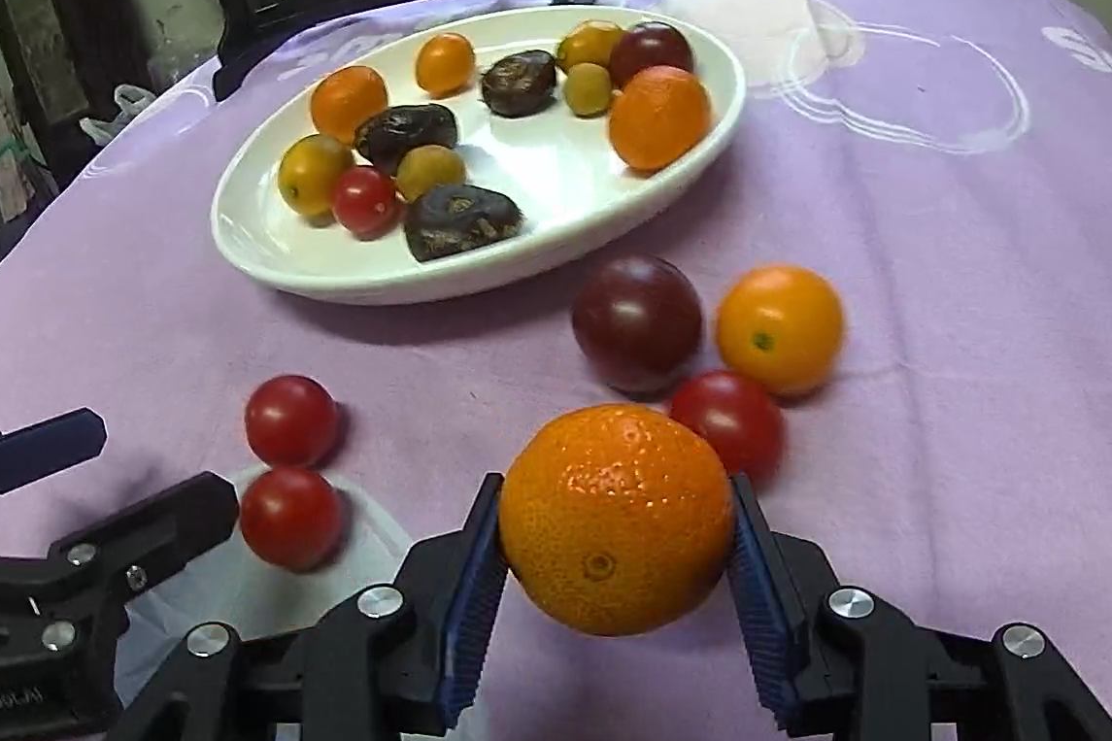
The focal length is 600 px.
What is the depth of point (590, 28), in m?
0.281
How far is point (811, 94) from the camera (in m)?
0.274
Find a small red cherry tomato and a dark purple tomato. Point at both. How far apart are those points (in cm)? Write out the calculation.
Small red cherry tomato: pixel (727, 418), depth ≈ 14.3 cm
Dark purple tomato: pixel (637, 320), depth ≈ 16.0 cm
Offset across the image ≈ 3.2 cm
Depth offset = 16.0 - 14.3 = 1.7 cm
Distance = √(offset across the image² + depth offset²) = √(3.2² + 1.7²) = 3.6 cm
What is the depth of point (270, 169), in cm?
27.0
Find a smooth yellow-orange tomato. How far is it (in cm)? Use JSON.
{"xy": [778, 330], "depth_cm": 15.3}
